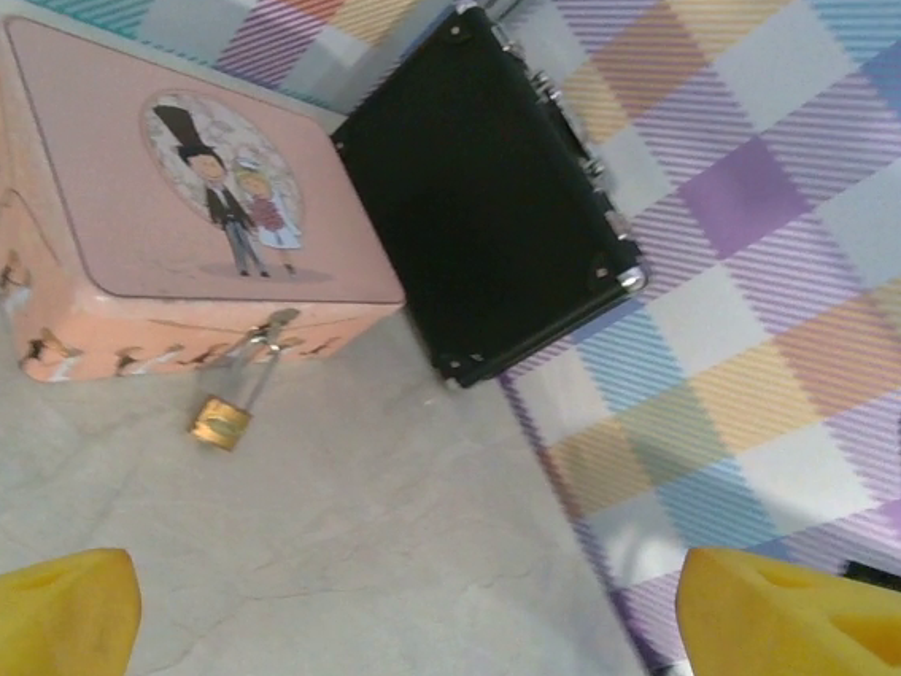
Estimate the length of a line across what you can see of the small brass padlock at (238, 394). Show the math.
Physical span ≈ 9.4 cm
Edges: (209, 442), (290, 309)
Apparent span = √((290 − 209)² + (442 − 309)²) = 156 px
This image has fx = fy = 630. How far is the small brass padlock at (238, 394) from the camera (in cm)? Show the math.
Distance = focal length × physical span ÷ apparent span = 630 × 9.4 ÷ 156 = 38.0 cm
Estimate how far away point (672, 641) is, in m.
0.672
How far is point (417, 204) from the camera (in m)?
0.593
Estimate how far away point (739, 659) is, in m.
0.080
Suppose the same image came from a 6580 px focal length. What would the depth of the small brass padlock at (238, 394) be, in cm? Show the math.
Distance = focal length × physical span ÷ apparent span = 6580 × 9.4 ÷ 156 = 396.5 cm
